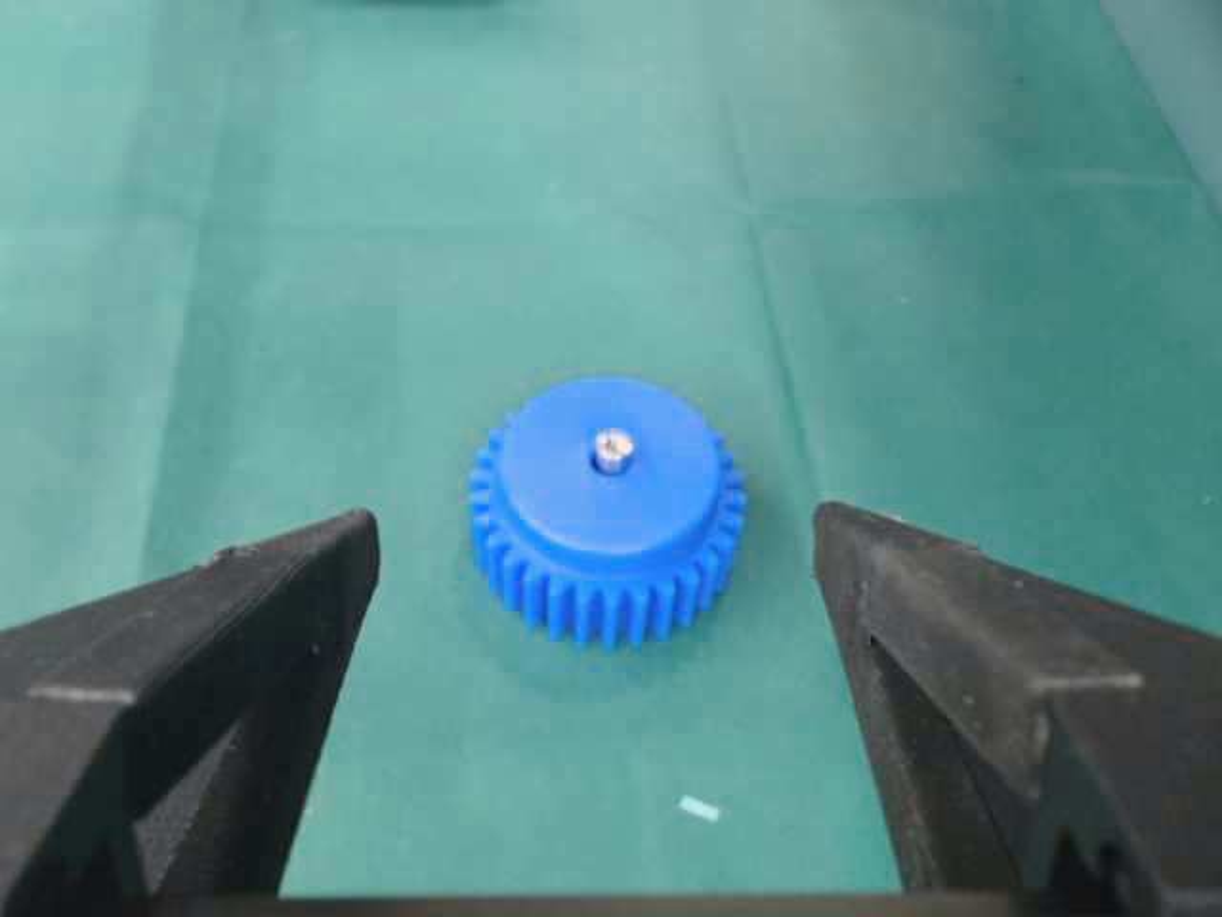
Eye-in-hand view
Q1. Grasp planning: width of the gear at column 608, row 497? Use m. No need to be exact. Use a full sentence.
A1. The gear at column 608, row 497 is approximately 0.09 meters in width.

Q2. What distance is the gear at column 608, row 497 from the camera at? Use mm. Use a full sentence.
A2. In this image, the depth of the gear at column 608, row 497 is roughly 388 millimeters.

